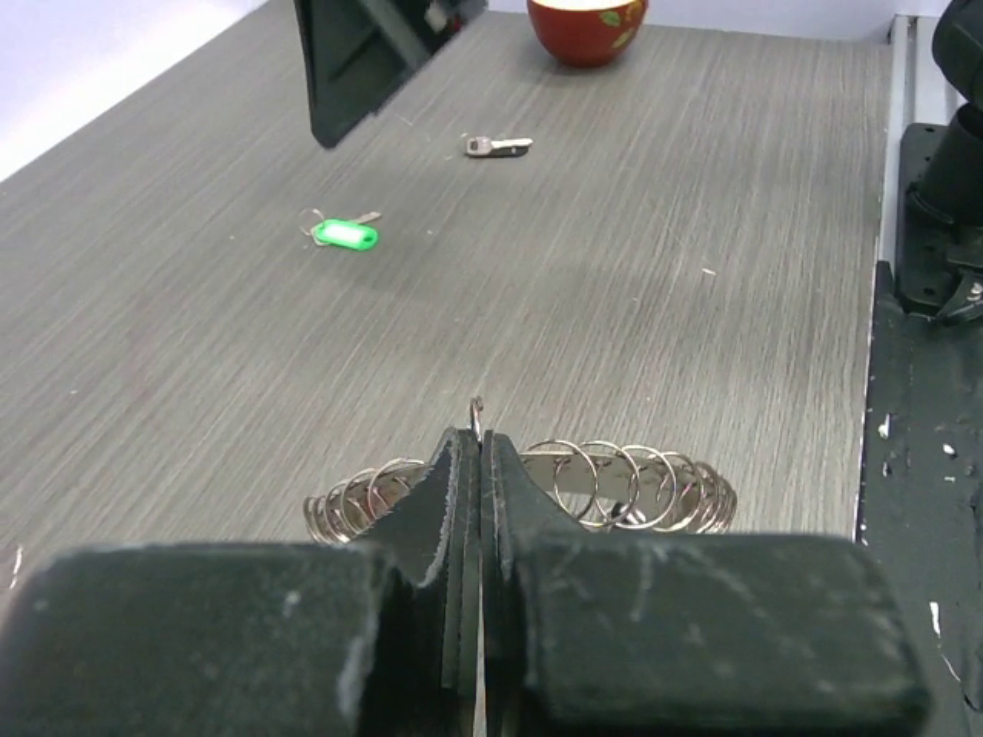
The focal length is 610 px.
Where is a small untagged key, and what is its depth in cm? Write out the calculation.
Position in the image: (479, 146)
Endpoints: (466, 147), (529, 147)
Size in pixels = 529 - 466 = 63 px
True size ≈ 5.2 cm
Distance from the camera = focal length · true size / size in pixels = 610 · 5.2 / 63 = 50.3 cm
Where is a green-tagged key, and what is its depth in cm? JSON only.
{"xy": [343, 234], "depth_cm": 43.6}
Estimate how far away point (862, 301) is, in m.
0.356
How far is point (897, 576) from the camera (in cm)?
25.7
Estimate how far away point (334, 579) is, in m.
0.033
